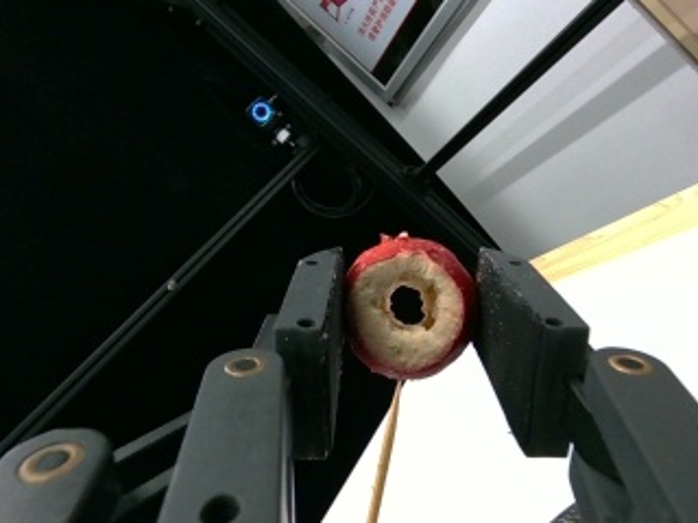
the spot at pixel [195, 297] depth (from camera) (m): 1.40
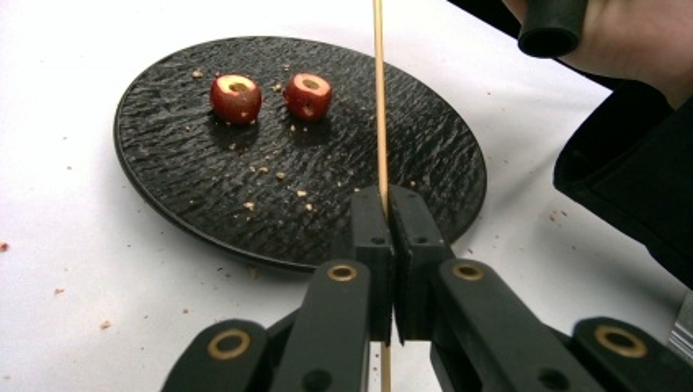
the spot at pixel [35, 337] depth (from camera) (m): 0.12
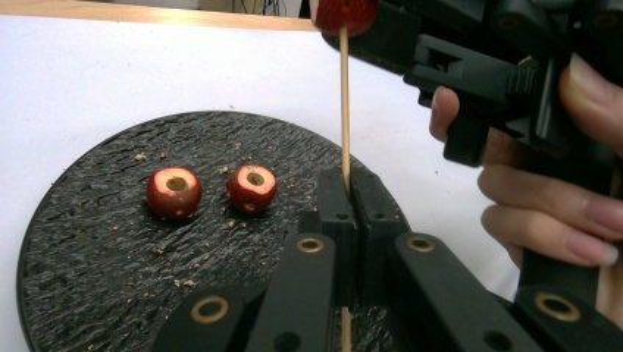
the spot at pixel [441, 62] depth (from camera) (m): 0.15
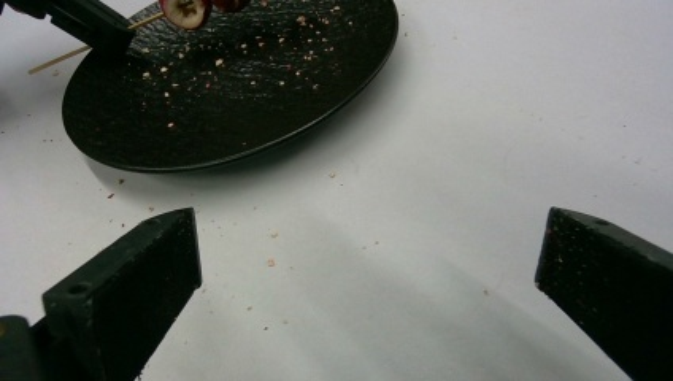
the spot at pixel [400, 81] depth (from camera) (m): 0.20
